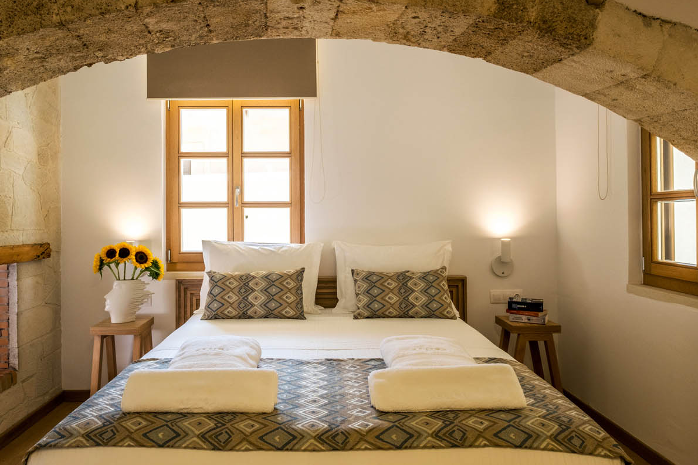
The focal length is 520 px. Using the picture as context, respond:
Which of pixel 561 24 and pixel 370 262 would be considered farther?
pixel 370 262

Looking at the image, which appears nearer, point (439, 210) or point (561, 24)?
point (561, 24)

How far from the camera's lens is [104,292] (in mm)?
3615

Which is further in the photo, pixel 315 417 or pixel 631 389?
pixel 631 389

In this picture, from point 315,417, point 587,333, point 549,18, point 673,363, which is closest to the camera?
point 549,18

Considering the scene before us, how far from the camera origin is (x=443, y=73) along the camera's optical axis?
12.5 ft

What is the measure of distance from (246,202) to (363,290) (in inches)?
45.6

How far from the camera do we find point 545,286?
154 inches

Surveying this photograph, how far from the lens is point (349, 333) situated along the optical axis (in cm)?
288

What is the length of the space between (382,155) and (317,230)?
28.5 inches

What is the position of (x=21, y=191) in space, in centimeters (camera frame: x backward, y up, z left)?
(-311, 25, 203)

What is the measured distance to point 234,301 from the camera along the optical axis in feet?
10.2

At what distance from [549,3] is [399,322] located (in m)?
2.21

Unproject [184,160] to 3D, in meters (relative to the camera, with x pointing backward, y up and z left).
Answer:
(-3.81, 0.54, 1.23)

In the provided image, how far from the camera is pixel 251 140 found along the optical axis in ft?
12.5

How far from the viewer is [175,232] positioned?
3782mm

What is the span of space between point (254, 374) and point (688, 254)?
2.23 m

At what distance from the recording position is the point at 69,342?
362 centimetres

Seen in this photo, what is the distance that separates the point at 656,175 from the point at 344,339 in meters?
1.89

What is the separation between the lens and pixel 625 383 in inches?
121

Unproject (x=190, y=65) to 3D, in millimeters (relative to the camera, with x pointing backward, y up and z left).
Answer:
(-3598, 1184, 1128)

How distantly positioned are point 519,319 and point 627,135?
50.2 inches

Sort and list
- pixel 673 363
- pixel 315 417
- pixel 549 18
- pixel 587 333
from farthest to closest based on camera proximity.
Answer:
1. pixel 587 333
2. pixel 673 363
3. pixel 315 417
4. pixel 549 18
